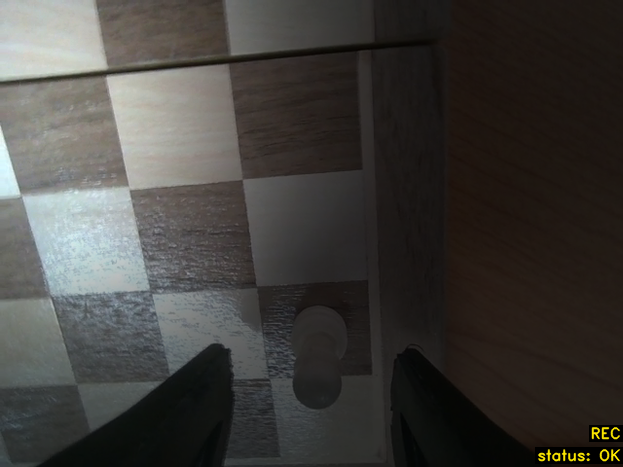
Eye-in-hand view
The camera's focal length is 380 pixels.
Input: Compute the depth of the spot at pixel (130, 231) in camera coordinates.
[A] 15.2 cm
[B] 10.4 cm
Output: [B]
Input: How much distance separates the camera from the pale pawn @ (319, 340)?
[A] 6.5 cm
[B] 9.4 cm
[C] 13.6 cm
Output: [B]
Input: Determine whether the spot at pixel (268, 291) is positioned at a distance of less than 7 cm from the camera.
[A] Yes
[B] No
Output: [B]
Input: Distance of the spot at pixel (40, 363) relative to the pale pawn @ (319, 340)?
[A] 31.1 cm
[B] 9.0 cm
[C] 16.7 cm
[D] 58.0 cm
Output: [B]
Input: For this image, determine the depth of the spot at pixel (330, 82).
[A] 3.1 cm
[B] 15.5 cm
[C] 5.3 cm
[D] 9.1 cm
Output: [D]
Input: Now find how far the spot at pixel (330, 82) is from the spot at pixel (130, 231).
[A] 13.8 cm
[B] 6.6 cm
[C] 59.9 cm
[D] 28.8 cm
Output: [B]
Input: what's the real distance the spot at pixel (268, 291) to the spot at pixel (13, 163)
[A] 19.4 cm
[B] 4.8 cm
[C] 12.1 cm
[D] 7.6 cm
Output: [D]
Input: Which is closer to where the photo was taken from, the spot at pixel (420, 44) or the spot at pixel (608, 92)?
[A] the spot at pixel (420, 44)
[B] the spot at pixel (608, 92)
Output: [A]
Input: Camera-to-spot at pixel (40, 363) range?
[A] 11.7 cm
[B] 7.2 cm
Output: [A]
